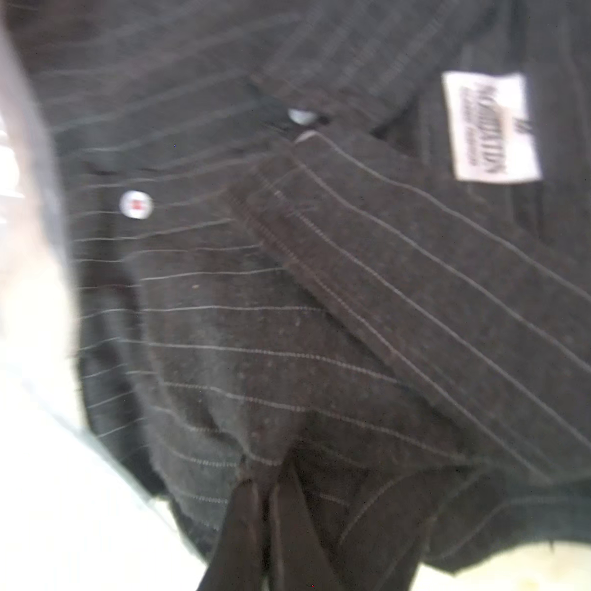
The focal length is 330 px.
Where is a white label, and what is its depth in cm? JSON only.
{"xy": [490, 124], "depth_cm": 9.7}
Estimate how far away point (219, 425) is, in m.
0.114
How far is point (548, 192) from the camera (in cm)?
9.2
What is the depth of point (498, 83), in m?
0.097
